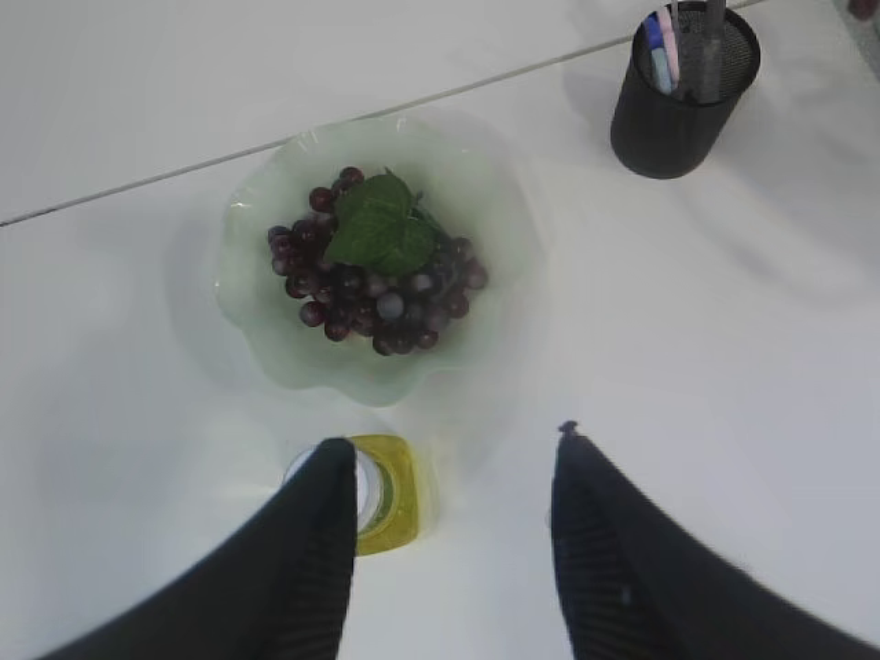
Report fingertip-to-black pen holder at pixel (664,134) range. Answer in a sentence.
From the end effector fingertips to the black pen holder at pixel (664,134) it is 427 mm.

